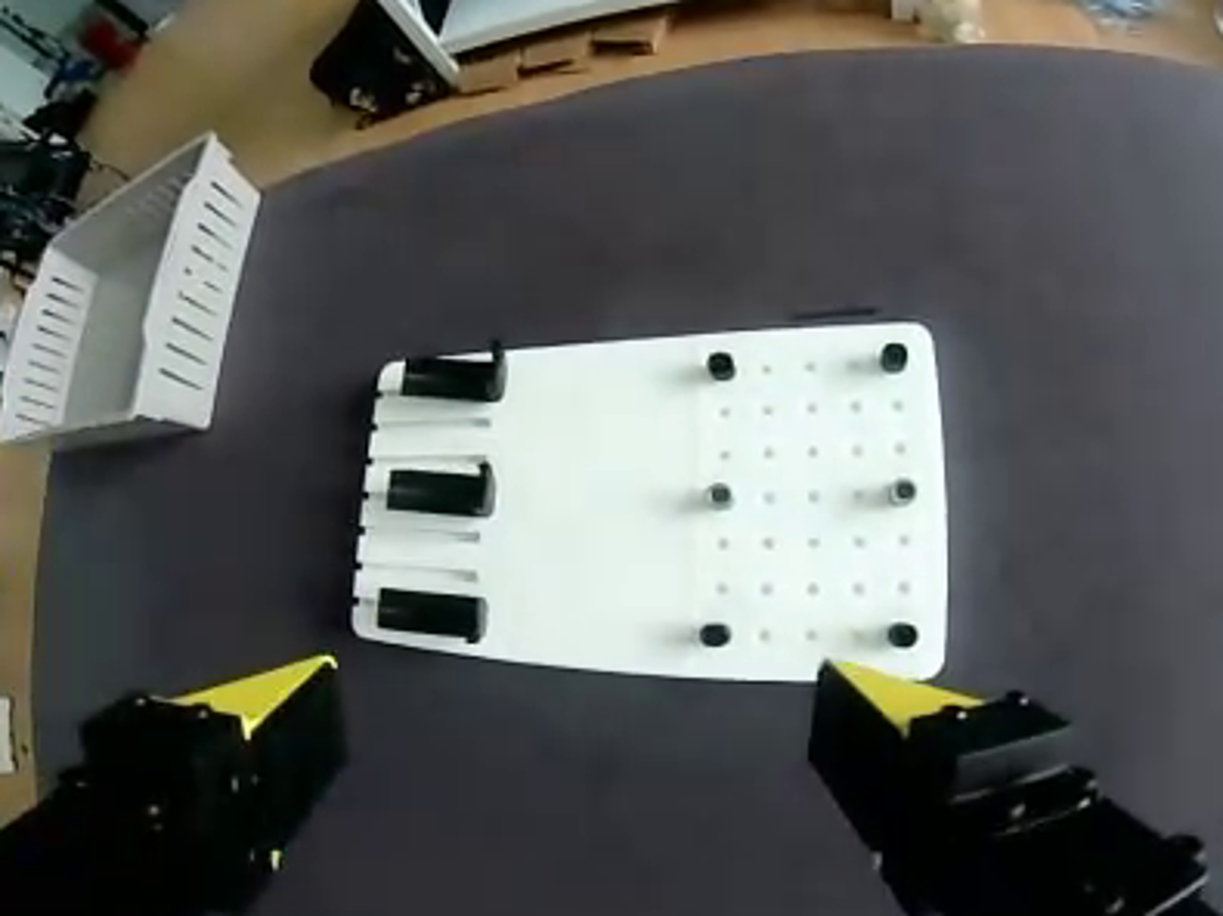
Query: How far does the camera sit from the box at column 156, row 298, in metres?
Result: about 0.376 m
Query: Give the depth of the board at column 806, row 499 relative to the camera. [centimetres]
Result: about 27.5 cm
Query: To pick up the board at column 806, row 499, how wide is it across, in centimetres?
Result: about 15.8 cm
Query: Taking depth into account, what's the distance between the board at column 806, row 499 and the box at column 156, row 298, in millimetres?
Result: about 431 mm
